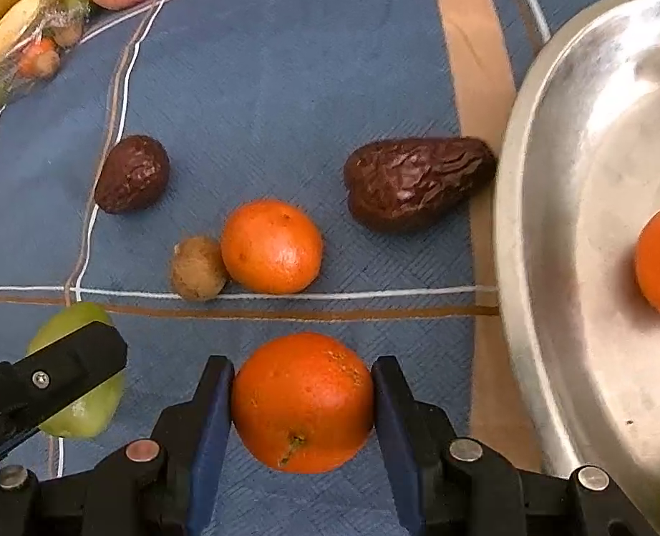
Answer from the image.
The offset in depth of the surface at (33, 163) relative to the surface at (102, 394) is 13.4 cm.
The surface at (162, 40) has a depth from the camera of 24.3 cm.
Looking through the camera, the surface at (81, 480) is about 6.8 cm away.
Along the camera's viewing axis, the surface at (325, 370) is 10.8 cm out.
In the comparison between the surface at (490, 315) and the surface at (23, 160), the closer to the camera is the surface at (490, 315).
Straight-line distance, the surface at (102, 394) to the surface at (81, 480): 6.4 cm.
